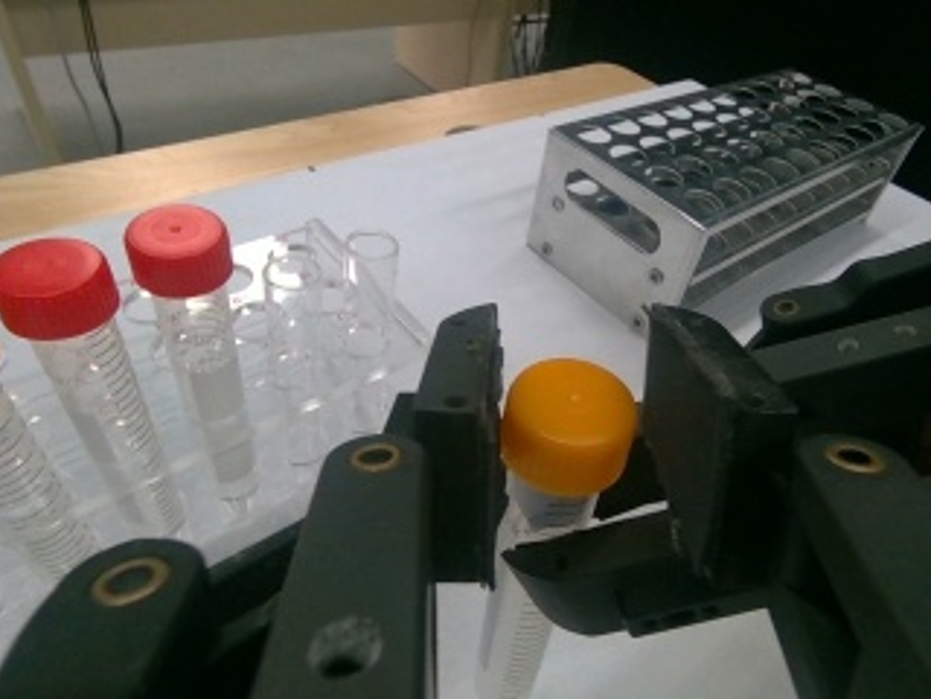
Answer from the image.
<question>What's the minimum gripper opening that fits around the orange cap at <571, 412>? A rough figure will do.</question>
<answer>2cm.</answer>
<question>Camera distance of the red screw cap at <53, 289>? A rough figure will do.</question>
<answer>12cm.</answer>
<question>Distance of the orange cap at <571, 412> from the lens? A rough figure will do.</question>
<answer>10cm.</answer>
